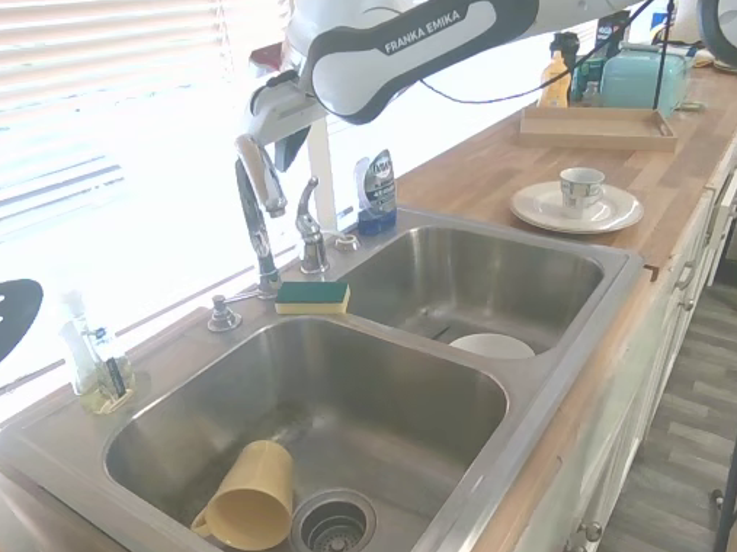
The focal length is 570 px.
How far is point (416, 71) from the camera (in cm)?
57.5
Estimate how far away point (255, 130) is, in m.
0.73
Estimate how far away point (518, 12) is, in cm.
51.9
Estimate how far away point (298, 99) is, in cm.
74.0
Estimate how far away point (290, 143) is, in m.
0.82
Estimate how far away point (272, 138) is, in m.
0.76
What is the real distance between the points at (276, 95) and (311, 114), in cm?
9.2
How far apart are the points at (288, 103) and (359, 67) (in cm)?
17.9
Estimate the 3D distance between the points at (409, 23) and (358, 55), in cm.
6.2
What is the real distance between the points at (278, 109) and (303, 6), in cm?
12.1
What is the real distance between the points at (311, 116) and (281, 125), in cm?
6.4
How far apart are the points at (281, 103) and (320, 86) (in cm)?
12.4
